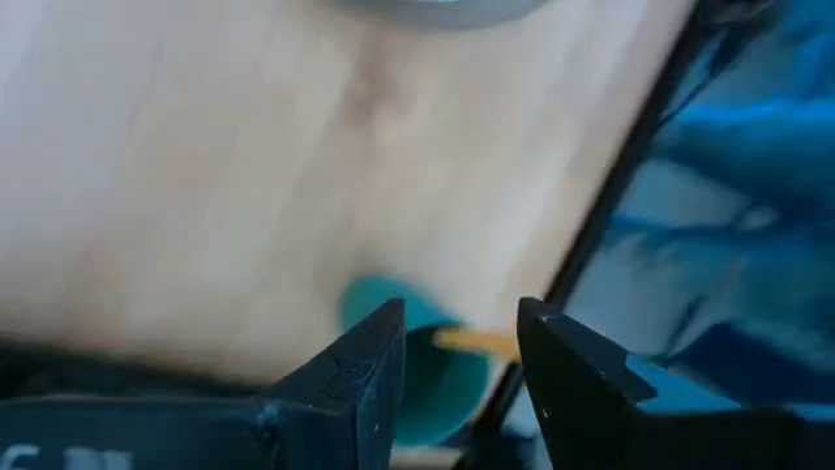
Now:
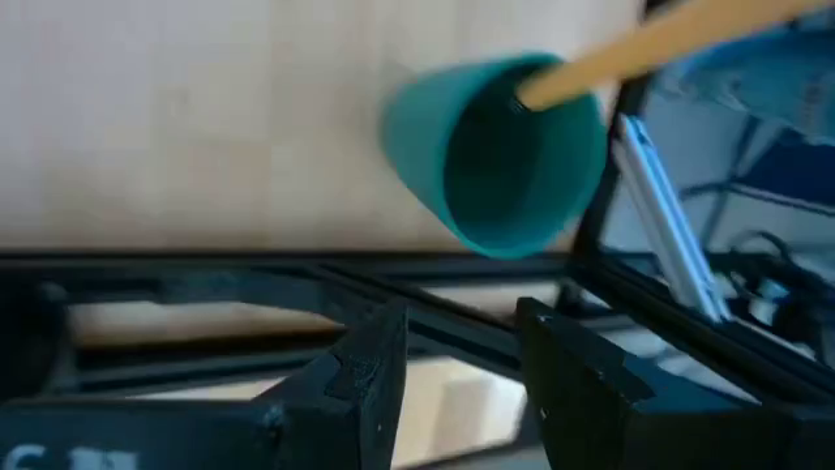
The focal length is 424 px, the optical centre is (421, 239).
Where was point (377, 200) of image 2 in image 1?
hidden
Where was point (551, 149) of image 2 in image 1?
[460, 360]
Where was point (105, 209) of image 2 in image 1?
[102, 318]
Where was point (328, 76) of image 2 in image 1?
[312, 254]
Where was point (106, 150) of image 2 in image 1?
[123, 276]
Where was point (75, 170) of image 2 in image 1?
[93, 286]
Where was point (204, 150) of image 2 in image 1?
[198, 289]
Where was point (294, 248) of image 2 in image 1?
[243, 375]
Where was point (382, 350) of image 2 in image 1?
on the gripper
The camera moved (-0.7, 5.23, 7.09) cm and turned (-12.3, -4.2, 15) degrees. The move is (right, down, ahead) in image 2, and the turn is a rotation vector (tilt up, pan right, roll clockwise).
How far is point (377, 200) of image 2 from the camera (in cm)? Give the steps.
Match in image 1: hidden, so can't triangulate
Depth ~ 27.2 cm
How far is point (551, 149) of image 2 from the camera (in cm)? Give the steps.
Match in image 1: (460, 360)
Lens distortion: small
Without the rotation = (460, 360) rotated by (12.3, 4.2, -15) degrees = (507, 250)
Parallax in y = 250 - 149 = 101 px
Pixels from centre = 250 - 239 = 11 px
Depth = (focal length * move down - pixels from centre * move ahead) / parallax = (424 * 5.23 - 11 * 7.09) / 101 = (2217.52 - 77.99) / 101 = 2139.53 / 101 = 21.2 cm
